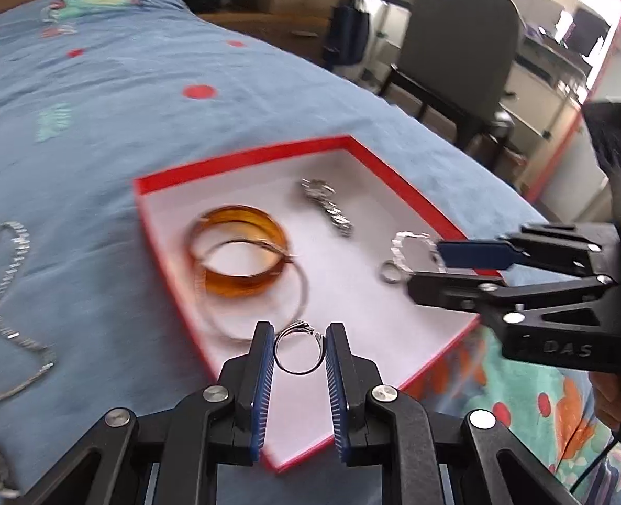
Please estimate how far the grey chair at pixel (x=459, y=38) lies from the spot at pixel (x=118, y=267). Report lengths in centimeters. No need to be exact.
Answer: Best guess: 106 centimeters.
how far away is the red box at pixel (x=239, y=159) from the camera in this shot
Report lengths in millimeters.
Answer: Around 245 millimeters.
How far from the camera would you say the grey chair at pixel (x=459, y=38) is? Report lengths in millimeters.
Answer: The depth is 761 millimeters.
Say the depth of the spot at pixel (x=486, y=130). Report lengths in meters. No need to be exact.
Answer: Maybe 0.93 meters.
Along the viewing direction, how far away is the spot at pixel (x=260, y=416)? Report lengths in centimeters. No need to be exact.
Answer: Depth: 7 centimeters.
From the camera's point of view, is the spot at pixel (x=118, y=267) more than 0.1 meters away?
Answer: Yes
